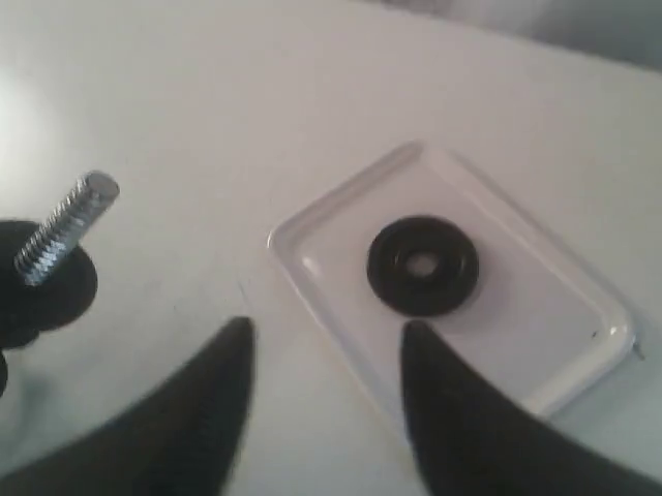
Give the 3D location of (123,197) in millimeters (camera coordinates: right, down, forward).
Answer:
(-216, -31, 538)

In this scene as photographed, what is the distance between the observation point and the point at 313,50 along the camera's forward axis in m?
0.576

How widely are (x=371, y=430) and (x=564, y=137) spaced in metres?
0.298

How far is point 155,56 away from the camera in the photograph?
63.5 cm

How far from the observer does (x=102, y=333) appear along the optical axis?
468 millimetres

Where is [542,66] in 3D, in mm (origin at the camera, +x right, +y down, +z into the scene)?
(206, -156, 497)

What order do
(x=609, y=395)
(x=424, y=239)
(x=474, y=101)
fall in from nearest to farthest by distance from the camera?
1. (x=609, y=395)
2. (x=424, y=239)
3. (x=474, y=101)

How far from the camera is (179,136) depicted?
56.0cm

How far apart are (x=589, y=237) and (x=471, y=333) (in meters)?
0.122

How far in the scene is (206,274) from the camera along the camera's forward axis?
0.470 metres

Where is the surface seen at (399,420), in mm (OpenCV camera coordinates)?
(51, 141, 375)

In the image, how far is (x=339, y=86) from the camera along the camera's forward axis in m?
0.542

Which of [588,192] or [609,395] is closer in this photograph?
[609,395]

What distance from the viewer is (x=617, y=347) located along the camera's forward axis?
0.362m

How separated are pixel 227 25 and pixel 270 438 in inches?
18.97

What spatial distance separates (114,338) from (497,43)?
0.468 meters

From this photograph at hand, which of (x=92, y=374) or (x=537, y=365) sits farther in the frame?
(x=92, y=374)

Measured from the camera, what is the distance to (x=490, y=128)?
0.475 metres

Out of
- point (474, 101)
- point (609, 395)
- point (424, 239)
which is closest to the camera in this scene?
point (609, 395)

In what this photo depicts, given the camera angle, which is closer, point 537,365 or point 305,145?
point 537,365

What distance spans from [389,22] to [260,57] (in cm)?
15.2

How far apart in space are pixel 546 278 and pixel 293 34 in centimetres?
39.3

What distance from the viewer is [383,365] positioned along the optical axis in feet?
1.293
